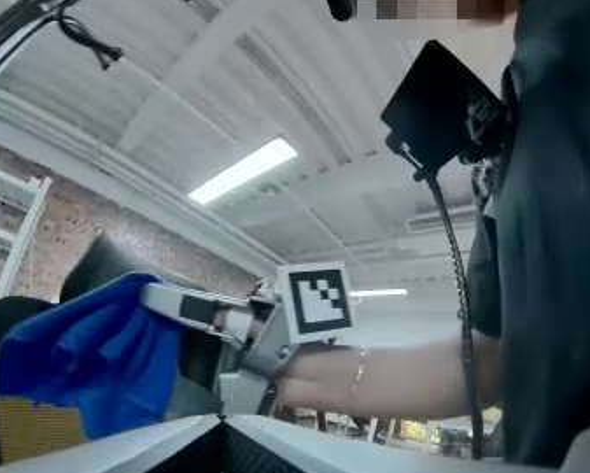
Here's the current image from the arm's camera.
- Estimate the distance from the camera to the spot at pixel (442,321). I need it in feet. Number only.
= 13.9
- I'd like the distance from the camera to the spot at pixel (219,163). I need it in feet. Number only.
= 9.1
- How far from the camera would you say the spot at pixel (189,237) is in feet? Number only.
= 10.5
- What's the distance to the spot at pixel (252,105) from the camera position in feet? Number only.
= 7.3
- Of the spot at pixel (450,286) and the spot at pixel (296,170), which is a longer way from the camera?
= spot at pixel (450,286)
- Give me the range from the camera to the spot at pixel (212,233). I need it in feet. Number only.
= 11.1
